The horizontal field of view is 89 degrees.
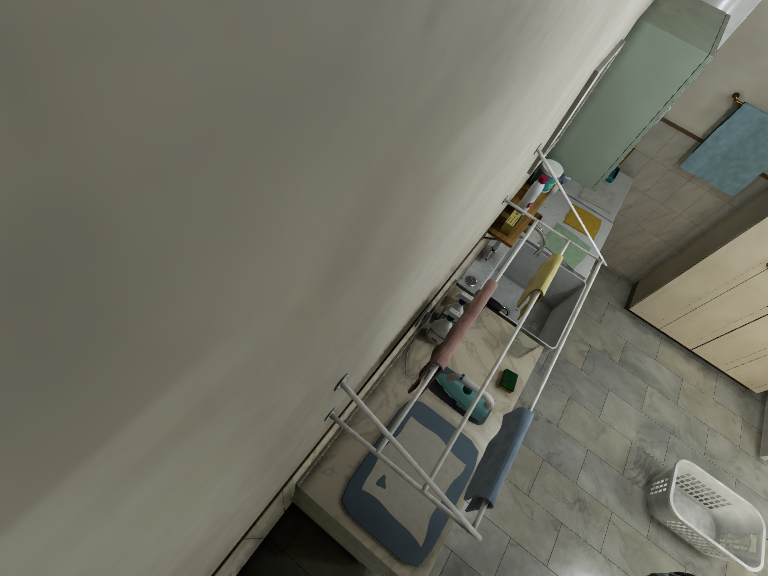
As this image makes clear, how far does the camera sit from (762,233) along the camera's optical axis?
2422mm

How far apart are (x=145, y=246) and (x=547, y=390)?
307.7 centimetres

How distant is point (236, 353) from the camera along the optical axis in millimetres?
241

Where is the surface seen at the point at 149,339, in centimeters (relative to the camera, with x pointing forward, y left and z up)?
(15.8, 9.4, -2.1)

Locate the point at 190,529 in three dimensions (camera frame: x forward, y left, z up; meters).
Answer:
(0.437, 0.215, -0.268)

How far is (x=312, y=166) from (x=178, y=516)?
35.6 cm

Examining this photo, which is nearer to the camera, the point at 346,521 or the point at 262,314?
the point at 262,314

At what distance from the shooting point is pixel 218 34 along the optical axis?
4.02 inches

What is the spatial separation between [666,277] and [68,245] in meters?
3.724

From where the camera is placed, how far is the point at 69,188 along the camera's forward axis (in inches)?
3.71

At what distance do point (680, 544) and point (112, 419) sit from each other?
11.104 feet

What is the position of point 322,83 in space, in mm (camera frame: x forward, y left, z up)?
(150, 23, 78)

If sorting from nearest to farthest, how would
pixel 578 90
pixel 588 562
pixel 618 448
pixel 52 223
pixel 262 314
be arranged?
pixel 52 223 < pixel 262 314 < pixel 578 90 < pixel 588 562 < pixel 618 448

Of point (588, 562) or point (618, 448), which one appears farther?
point (618, 448)

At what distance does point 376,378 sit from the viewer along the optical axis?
5.358 feet

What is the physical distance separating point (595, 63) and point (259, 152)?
1321 mm

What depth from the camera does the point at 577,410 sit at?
279.9 cm

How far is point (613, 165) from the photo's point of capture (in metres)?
1.834

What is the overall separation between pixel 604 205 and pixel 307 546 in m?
2.793

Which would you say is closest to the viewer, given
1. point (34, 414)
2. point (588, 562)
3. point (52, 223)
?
point (52, 223)

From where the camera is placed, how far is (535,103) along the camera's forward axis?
636mm

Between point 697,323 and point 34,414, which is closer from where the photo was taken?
point 34,414

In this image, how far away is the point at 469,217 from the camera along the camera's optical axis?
851mm
